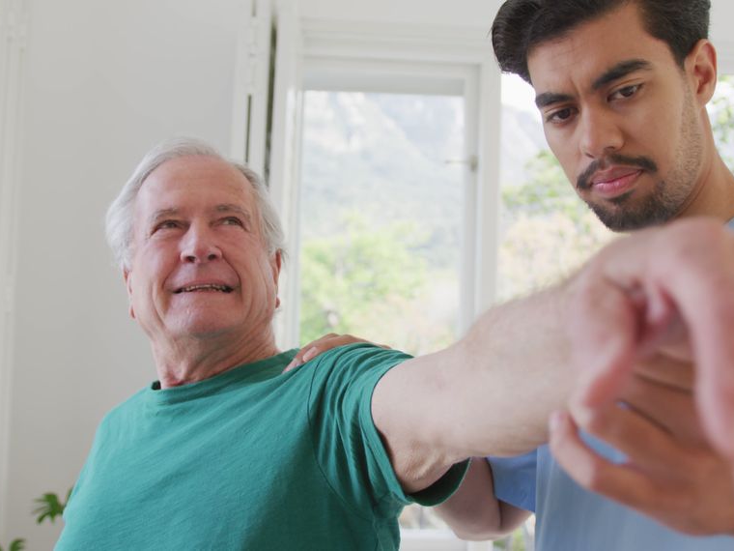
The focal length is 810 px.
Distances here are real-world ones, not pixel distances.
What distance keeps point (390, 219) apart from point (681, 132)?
177 centimetres

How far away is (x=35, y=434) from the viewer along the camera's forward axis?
8.72 feet

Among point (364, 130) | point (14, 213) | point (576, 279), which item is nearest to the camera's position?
point (576, 279)

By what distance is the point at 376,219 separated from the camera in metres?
2.86

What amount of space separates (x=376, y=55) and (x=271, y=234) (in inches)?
58.6

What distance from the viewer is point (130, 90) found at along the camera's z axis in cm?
272

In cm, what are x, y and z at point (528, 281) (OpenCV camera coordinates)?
(60, 2, 297)

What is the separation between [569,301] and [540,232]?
274 cm

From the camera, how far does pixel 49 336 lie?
8.83 feet

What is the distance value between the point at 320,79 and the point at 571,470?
8.47ft

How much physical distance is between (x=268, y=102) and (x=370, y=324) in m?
0.87

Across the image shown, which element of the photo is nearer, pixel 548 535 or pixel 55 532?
pixel 548 535

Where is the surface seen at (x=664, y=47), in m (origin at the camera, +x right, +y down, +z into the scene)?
(0.42, -0.32, 1.13)

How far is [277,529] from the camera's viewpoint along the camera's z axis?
948mm

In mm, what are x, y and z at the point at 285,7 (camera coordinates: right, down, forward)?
(-232, -766, 2328)

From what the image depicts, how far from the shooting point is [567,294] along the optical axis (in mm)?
487

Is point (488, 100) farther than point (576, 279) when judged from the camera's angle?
Yes

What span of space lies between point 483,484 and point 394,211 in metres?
1.74

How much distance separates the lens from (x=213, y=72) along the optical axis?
2.71 m

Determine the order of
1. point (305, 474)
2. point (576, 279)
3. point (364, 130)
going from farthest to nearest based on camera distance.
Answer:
1. point (364, 130)
2. point (305, 474)
3. point (576, 279)

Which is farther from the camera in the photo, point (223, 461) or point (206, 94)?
point (206, 94)

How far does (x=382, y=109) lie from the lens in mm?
2844

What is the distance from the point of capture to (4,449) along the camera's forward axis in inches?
95.2
